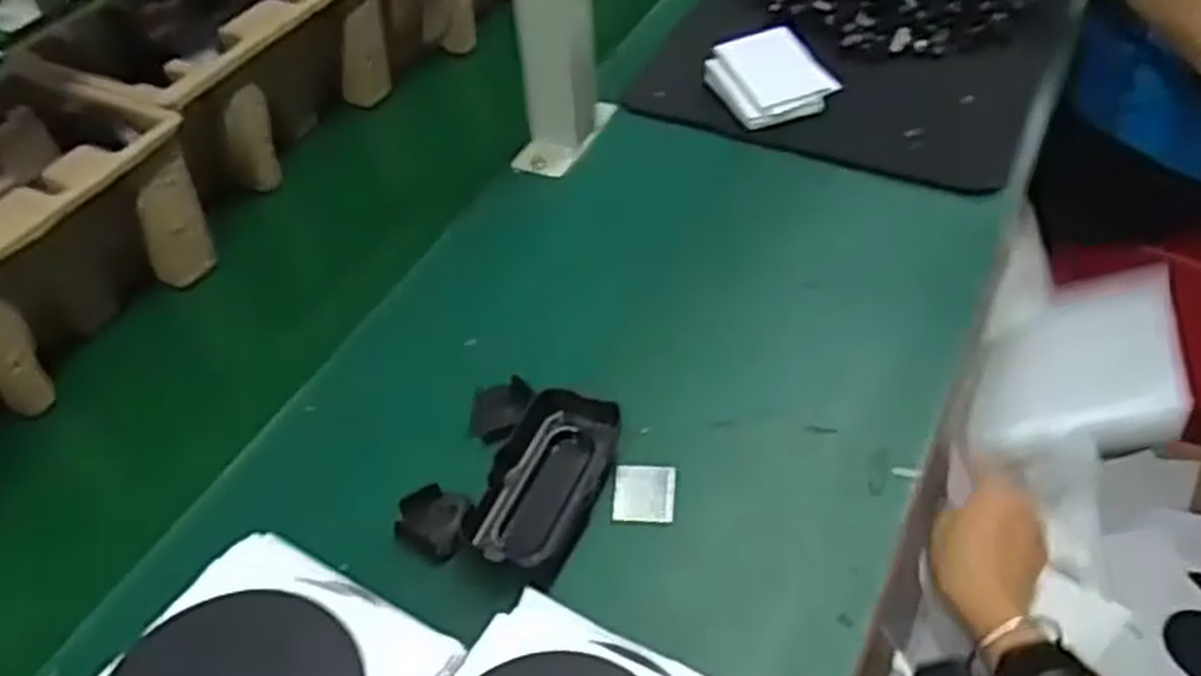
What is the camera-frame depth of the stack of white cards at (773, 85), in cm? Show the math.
Edge pixels: (730, 39), (803, 117)
True size across the view ~ 8.3 cm
Size in the image = sqrt((803 - 730)**2 + (117 - 39)**2) = 107 px
Focal length ~ 940 px
Depth = focal length * true size / size in the image = 940 * 8.3 / 107 = 72.9 cm
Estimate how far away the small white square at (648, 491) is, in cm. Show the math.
Edge pixels: (612, 494), (675, 494)
True size across the view ~ 3.3 cm
Size in the image = 675 - 612 = 63 px
Depth = focal length * true size / size in the image = 940 * 3.3 / 63 = 49.2 cm
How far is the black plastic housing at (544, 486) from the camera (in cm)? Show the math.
Edge pixels: (583, 394), (501, 565)
True size across the view ~ 9.9 cm
Size in the image = sqrt((583 - 501)**2 + (565 - 394)**2) = 190 px
Depth = focal length * true size / size in the image = 940 * 9.9 / 190 = 49.0 cm
